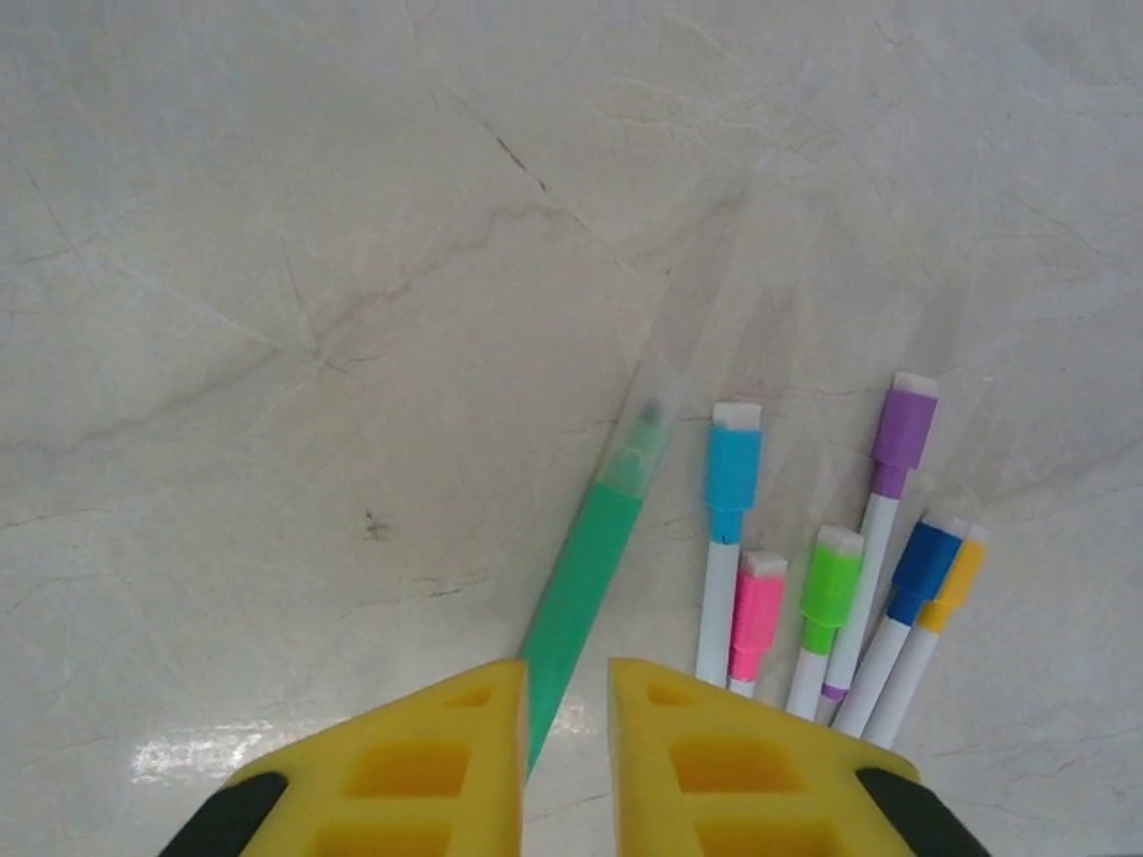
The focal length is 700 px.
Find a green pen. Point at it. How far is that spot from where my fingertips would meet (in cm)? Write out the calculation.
Where the fingertips would meet: at (567, 696), depth ≈ 9.3 cm
Green pen: at (590, 572), depth ≈ 19.2 cm
Forward = object depth − fingertip depth = 19.2 − 9.3 = 9.9 cm
Right of the fingertips ≈ 0.7 cm
Down from the fingertips ≈ 0.4 cm
Total distance = √(forward² + right² + down²) = √(9.9² + 0.7² + 0.4²) = 9.9 cm
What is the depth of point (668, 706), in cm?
7.6
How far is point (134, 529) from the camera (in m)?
0.160
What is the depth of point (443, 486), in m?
0.184
